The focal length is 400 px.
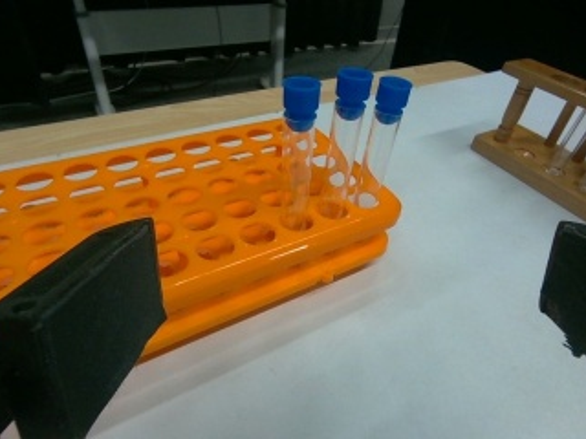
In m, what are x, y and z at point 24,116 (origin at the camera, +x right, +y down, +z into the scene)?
(-1.059, -0.409, 1.618)

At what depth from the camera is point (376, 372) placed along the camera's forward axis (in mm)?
199

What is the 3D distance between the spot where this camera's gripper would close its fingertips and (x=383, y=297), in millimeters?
135

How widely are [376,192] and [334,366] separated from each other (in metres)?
0.10

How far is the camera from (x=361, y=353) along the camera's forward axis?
0.21 m

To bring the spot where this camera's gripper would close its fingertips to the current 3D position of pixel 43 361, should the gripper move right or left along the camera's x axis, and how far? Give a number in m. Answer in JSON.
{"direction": "left", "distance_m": 0.050}

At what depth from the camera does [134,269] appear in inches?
3.01

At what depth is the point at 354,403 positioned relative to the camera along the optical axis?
18.7 cm

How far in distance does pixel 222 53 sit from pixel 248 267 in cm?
219.6

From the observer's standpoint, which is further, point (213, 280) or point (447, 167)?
point (447, 167)

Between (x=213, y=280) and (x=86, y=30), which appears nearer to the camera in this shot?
(x=213, y=280)

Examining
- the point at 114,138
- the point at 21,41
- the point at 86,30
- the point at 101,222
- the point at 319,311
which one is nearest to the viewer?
the point at 101,222

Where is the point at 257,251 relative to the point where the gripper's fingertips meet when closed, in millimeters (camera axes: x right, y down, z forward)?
(-32, 8, 79)

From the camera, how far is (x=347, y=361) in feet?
0.67

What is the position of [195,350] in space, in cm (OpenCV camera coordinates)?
(-4.9, 6.6, 20.3)

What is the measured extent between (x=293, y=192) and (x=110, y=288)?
0.13 meters

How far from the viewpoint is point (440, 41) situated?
50.91 inches

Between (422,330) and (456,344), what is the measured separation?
2.0 cm

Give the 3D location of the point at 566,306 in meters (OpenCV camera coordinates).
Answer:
(0.055, 0.017, 0.076)

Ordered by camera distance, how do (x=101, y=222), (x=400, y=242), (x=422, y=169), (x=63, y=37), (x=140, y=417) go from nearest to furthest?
(x=140, y=417), (x=101, y=222), (x=400, y=242), (x=422, y=169), (x=63, y=37)

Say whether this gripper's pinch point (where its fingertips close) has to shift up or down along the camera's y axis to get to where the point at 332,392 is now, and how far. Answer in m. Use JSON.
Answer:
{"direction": "down", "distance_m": 0.076}

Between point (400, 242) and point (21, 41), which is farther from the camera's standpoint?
point (21, 41)

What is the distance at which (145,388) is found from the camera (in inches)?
7.36

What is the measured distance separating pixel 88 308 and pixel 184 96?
1910 mm

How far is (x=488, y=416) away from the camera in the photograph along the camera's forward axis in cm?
18.5

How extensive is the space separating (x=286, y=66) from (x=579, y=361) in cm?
218.8

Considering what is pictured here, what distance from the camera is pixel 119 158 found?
0.25 metres
